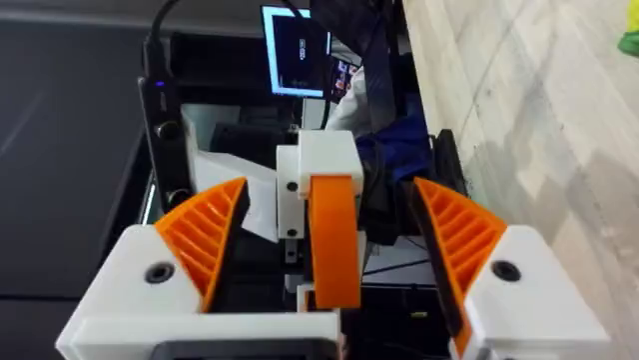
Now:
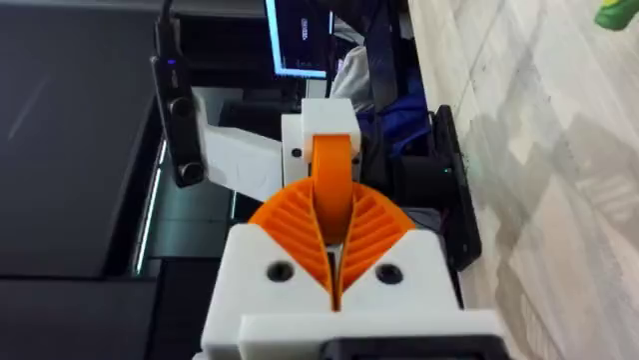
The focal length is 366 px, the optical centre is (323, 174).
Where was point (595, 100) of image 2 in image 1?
[617, 132]
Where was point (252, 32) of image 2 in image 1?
[248, 51]
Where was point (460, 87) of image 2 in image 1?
[463, 112]
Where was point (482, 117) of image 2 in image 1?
[487, 144]
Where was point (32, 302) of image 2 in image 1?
[13, 325]
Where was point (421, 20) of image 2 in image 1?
[421, 42]
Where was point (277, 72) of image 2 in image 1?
[273, 91]
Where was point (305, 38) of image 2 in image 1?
[302, 58]
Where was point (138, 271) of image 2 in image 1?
hidden
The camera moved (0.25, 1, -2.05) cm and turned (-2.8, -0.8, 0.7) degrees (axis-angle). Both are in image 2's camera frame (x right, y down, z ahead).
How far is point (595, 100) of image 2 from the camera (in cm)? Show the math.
Same point in image 1: (617, 132)
Lens distortion: small
With the camera's turn undone = (617, 132) rotated by (2.8, 0.8, -0.7) degrees = (627, 109)
Disparity in x = 627 - 595 = 32 px
Pixels from centre = 627 - 323 = 304 px
Depth = (focal length * move right - pixels from centre * move ahead) / disparity = (366 * 0.25 - 304 * (-2.05)) / 32 = (91.5 - (-623.2)) / 32 = 714.7 / 32 = 22.3 cm
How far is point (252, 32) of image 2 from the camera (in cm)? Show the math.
Same point in image 1: (248, 51)
Lens distortion: small
With the camera's turn undone = (248, 51) rotated by (2.8, 0.8, -0.7) degrees = (250, 32)
Disparity in x = 250 - 252 = -2 px, too small to triangulate
Depth by eye ~ 259.8 cm
